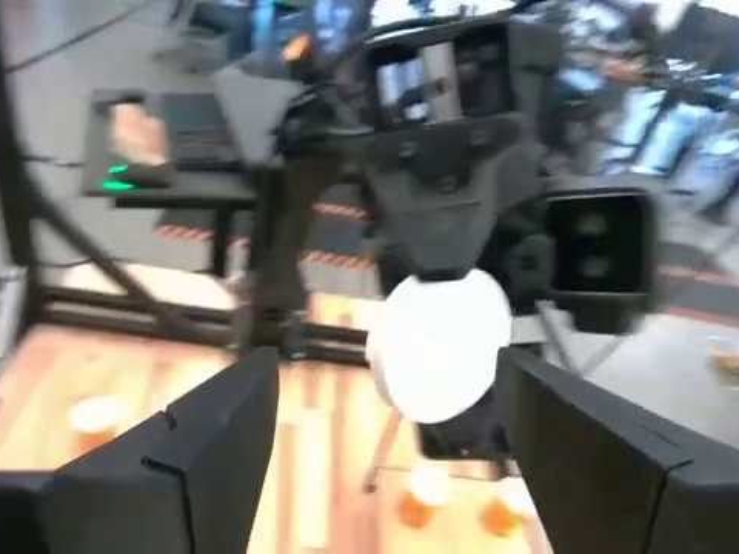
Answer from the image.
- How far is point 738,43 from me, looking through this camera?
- Approximately 302.5 cm
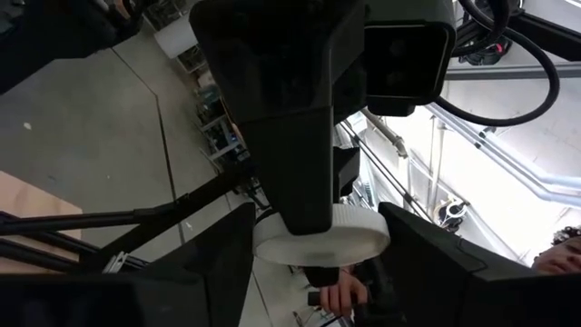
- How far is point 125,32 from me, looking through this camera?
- Approximately 37.3 cm
